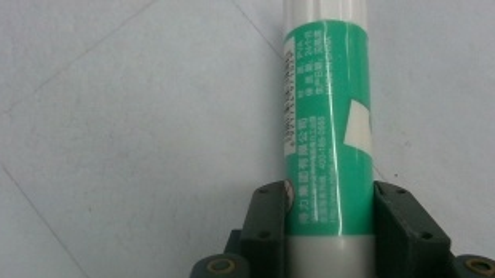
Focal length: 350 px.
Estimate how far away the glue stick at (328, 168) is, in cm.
8.4
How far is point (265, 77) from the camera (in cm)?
11.6
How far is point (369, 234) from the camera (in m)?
0.084
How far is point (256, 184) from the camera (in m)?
0.114
